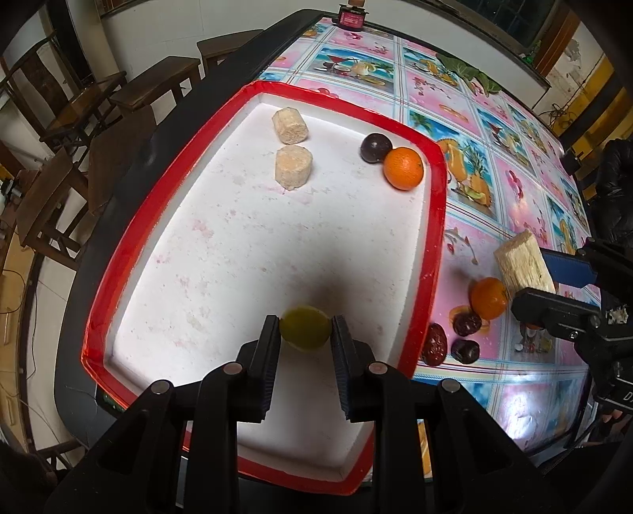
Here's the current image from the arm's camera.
depth reading for pixel 363,92 (cm)	25.3
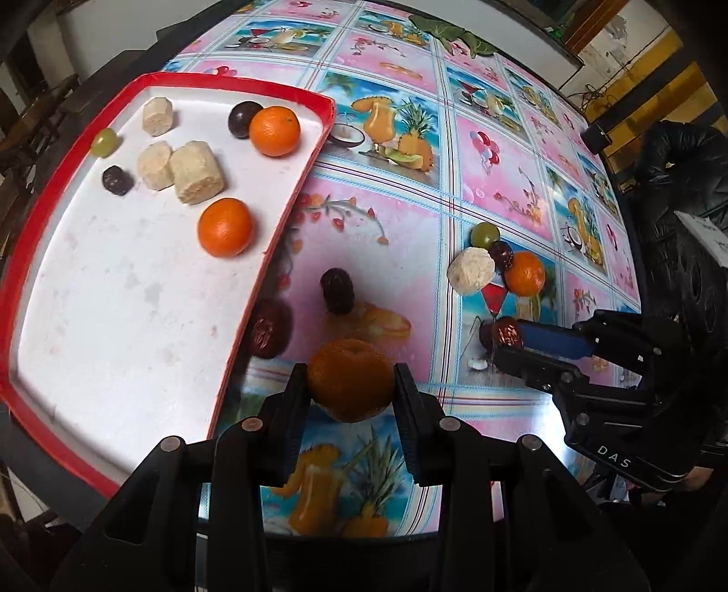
depth reading for pixel 214,196 (cm)	16.2
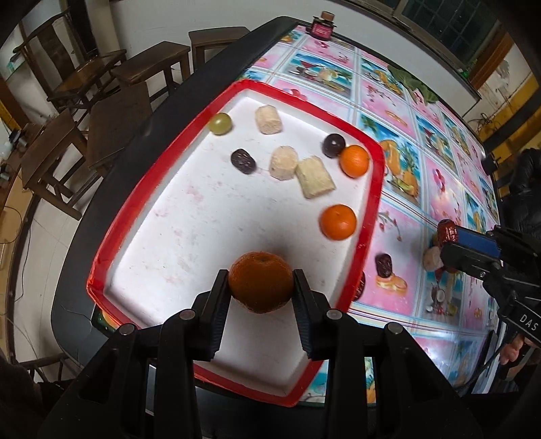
depth reading for pixel 225,140 (cm)	21.8
